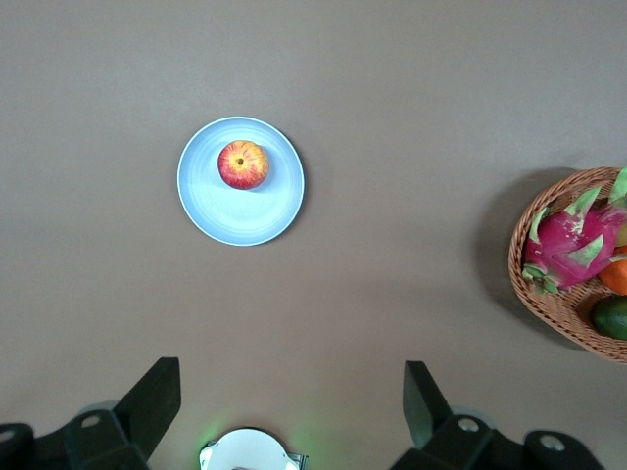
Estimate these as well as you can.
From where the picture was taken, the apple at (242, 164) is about 538 millimeters away.
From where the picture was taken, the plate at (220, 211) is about 607 millimeters away.
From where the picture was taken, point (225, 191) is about 601 millimeters away.
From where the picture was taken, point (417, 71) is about 559 millimeters away.
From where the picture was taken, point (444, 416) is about 114 millimeters away.
